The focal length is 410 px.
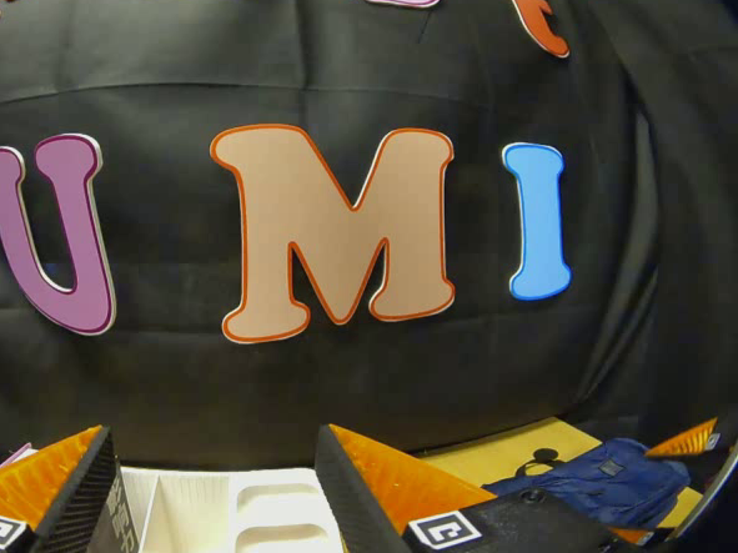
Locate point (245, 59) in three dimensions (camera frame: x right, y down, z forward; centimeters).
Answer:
(-14.6, -34.7, 46.6)

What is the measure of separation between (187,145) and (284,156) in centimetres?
13.0

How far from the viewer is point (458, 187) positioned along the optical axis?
23.57 inches

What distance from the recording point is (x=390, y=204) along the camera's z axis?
1.798 ft

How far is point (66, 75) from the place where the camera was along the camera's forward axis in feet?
1.259

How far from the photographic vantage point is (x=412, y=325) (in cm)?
61.0

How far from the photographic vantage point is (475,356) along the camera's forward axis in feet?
2.198

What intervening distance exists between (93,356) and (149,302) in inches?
5.66

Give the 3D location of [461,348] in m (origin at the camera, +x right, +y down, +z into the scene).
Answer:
(0.162, 0.134, 0.655)

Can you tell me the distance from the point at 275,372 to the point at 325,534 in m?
0.292

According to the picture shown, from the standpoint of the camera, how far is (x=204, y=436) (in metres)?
0.558

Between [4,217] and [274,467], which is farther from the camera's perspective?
[274,467]

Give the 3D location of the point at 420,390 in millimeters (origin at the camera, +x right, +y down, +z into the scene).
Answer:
(96, 209, 643)

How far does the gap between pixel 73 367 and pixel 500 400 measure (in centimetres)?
75.3

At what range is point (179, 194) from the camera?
46.2 centimetres

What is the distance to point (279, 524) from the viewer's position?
324 millimetres

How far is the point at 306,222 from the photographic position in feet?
1.666

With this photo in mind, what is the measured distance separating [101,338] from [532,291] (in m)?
0.719

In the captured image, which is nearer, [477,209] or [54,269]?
[54,269]

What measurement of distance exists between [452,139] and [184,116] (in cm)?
39.9

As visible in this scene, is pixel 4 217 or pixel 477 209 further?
pixel 477 209
